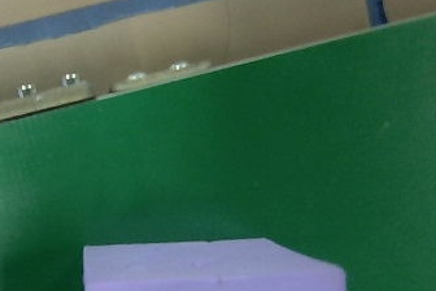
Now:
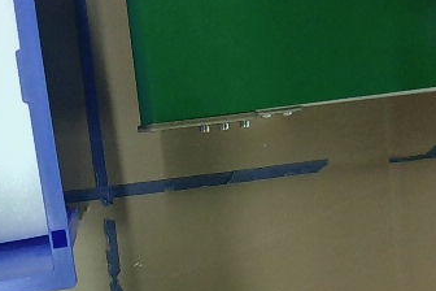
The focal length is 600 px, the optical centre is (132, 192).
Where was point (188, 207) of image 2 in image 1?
out of view
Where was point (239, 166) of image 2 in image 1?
out of view
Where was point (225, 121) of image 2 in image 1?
out of view
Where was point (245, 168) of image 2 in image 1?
out of view
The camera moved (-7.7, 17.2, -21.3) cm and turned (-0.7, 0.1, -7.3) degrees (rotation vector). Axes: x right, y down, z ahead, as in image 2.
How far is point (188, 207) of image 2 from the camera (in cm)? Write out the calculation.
Match in image 1: out of view, so can't triangulate
Depth by eye ~ 47.9 cm
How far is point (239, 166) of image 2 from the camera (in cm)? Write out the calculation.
Match in image 1: out of view, so can't triangulate
Depth by eye ~ 47.9 cm
